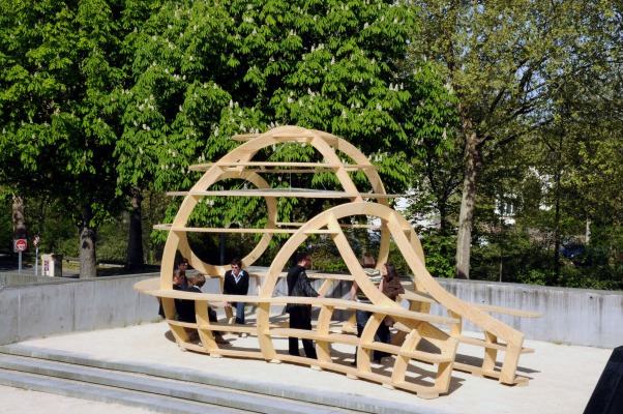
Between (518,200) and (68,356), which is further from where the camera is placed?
(518,200)

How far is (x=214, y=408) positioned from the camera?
11.8 meters

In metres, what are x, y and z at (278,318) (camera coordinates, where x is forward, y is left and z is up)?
(19.16, 0.69, -2.34)

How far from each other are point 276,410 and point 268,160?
35.2 feet

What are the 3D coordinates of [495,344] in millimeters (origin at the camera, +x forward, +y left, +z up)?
(13250, -2672, -1995)

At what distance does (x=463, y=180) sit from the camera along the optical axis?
3281 cm

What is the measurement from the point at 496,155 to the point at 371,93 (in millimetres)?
11466

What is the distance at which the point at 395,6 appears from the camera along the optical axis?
2206cm

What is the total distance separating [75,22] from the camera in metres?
26.7

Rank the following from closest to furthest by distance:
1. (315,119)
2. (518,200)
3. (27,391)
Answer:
1. (27,391)
2. (315,119)
3. (518,200)

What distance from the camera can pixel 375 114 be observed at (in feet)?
68.7

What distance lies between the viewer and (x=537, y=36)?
83.1 feet

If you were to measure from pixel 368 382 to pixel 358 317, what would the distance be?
142cm

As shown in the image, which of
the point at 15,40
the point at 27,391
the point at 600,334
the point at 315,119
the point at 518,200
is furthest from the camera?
the point at 518,200

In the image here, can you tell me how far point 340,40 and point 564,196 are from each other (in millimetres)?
13515

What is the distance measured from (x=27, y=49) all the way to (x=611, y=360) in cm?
2178

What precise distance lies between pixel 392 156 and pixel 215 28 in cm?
514

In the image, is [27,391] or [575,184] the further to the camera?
[575,184]

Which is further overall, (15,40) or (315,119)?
(15,40)

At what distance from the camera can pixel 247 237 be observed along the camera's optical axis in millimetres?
33344

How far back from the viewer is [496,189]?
33.5 m

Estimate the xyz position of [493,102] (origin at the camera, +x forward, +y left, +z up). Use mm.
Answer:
(27172, -5418, 3103)

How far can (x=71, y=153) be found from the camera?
85.7 feet
